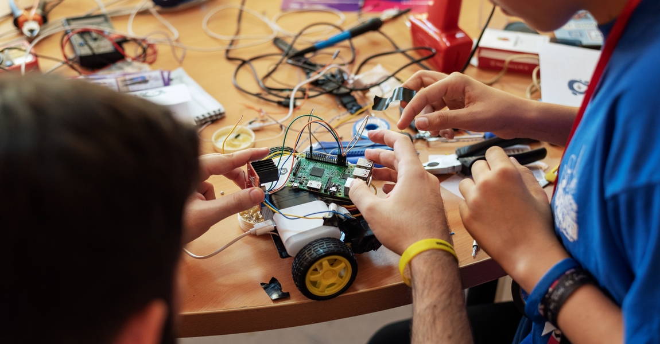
- need width of the black beaded bracelet
- ~0.02 m
- In three-dimensional space, how far apart are the spiral notebook at (197,100) and the pliers at (479,154)?
- ~0.39 m
- Along the viewing direction, how far away is the soldering iron?
- ~1.05 m
